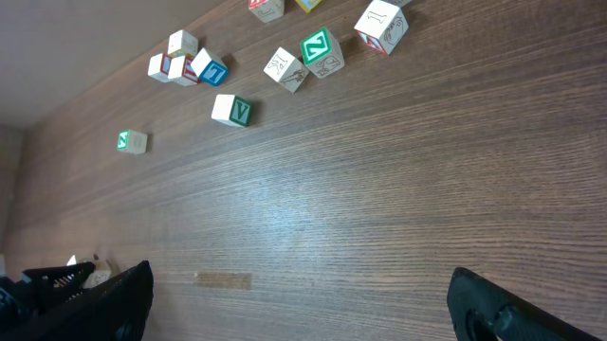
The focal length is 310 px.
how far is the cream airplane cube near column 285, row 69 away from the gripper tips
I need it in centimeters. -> about 25 centimeters
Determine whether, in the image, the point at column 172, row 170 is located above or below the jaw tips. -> above
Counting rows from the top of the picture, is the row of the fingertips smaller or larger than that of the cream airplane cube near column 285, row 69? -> larger
